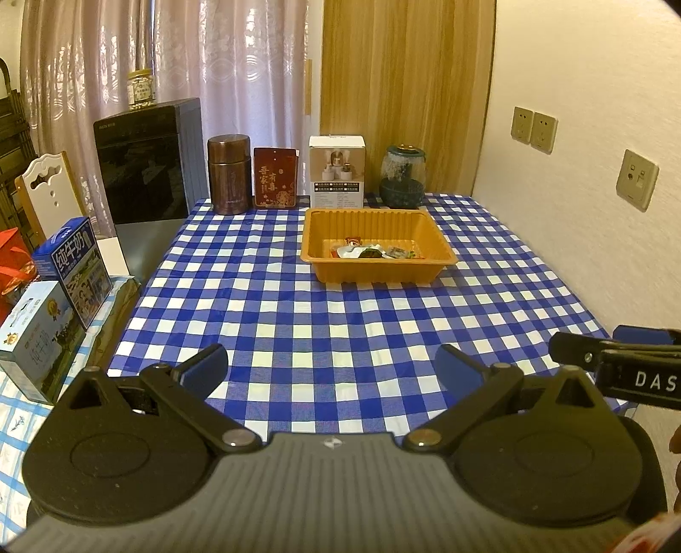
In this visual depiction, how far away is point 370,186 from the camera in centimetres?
91.9

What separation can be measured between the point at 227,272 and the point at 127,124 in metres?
0.652

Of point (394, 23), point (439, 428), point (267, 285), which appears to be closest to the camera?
point (439, 428)

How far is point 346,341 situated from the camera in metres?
0.460

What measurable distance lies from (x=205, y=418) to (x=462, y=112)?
0.998 m

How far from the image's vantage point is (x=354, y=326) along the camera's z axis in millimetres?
488

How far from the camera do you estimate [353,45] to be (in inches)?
26.80

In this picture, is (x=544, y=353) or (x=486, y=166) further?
(x=486, y=166)

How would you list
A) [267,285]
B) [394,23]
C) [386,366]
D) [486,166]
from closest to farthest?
[386,366] → [267,285] → [394,23] → [486,166]

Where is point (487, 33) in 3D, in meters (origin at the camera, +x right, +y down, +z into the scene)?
(0.463, -0.701, 0.668)

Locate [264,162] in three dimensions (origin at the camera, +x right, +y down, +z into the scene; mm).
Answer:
(-167, -265, 746)

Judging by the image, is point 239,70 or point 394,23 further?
point 239,70

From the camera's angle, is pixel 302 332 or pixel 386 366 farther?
pixel 302 332

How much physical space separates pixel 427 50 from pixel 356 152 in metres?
0.388

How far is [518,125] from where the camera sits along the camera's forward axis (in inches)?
26.88

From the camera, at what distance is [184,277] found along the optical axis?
0.562 m

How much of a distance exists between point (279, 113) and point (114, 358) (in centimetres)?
145.9

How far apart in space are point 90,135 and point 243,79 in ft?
3.260

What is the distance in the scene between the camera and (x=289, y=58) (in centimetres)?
134.4

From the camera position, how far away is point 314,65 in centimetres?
82.9

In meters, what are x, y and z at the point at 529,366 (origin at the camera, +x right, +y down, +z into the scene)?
(0.305, 0.149, 0.406)

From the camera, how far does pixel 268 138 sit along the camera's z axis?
5.161ft

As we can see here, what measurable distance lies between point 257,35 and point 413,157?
3.838 ft
